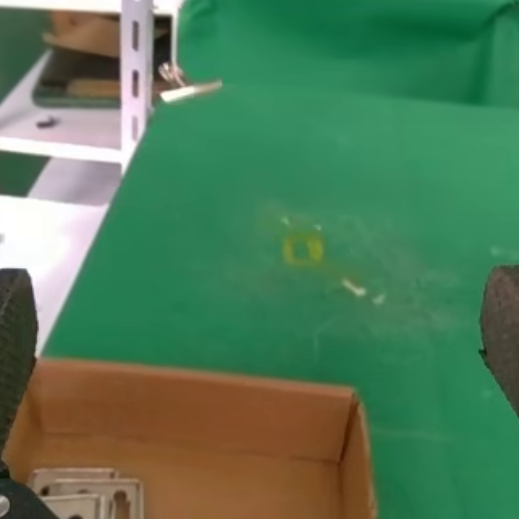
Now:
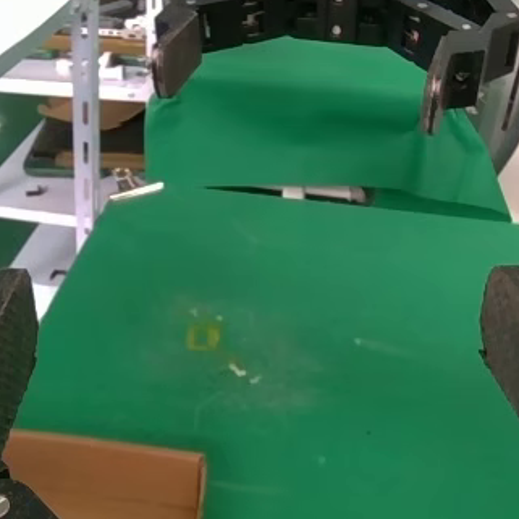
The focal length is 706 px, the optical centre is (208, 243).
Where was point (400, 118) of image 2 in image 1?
[465, 21]
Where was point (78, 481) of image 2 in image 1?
[182, 428]
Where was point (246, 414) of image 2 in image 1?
[377, 341]
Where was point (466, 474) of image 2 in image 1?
out of view
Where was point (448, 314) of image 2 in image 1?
out of view
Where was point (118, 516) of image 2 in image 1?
[238, 474]
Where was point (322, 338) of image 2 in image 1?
[450, 249]
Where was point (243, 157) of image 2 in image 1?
[285, 72]
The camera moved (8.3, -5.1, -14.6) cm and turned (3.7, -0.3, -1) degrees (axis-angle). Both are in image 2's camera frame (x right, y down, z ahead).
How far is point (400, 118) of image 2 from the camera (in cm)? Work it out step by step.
In image 1: (465, 21)
Lens distortion: small
Corrected for the turn = (465, 21) rotated by (-3.7, 0.3, 1) degrees = (468, 74)
Disparity in x = 468 - 400 = 68 px
Pixels from centre = 468 - 208 = 260 px
Depth = (focal length * move right - pixels from centre * move ahead) / disparity = (706 * 8.3 - 260 * (-14.6)) / 68 = (5859.8 - (-3796)) / 68 = 9655.8 / 68 = 142.0 cm
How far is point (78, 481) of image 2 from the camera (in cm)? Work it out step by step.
In image 1: (182, 428)
Lens distortion: small
Corrected for the turn = (182, 428) rotated by (-3.7, 0.3, 1) degrees = (182, 477)
Disparity in x = 182 - 78 = 104 px
Pixels from centre = 182 - 208 = -26 px
Depth = (focal length * move right - pixels from centre * move ahead) / disparity = (706 * 8.3 - (-26) * (-14.6)) / 104 = (5859.8 - 379.6) / 104 = 5480.2 / 104 = 52.7 cm
